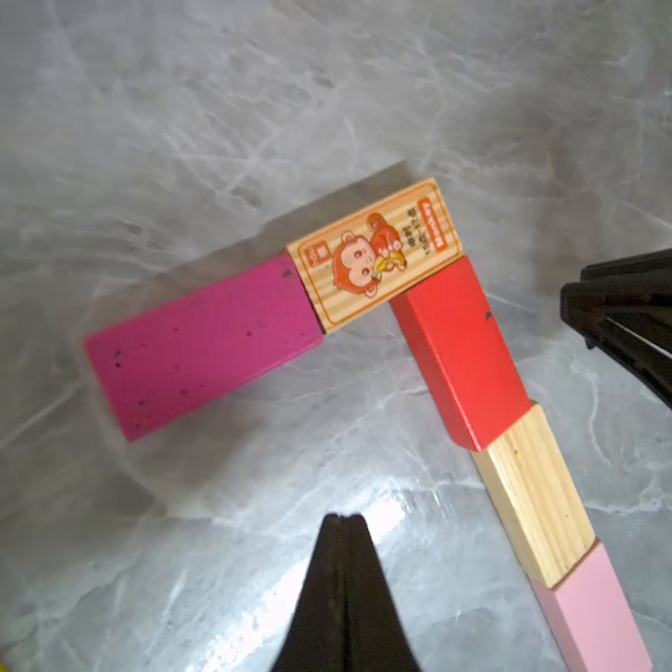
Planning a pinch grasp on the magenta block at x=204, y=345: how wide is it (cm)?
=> 2.8 centimeters
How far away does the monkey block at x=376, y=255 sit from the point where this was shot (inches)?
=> 5.3 inches
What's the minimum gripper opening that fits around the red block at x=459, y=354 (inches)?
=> 1.3 inches
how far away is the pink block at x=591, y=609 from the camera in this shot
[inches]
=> 6.2 inches
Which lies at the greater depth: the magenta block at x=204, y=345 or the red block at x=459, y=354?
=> the red block
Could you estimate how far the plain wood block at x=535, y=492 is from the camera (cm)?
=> 15.2 centimeters
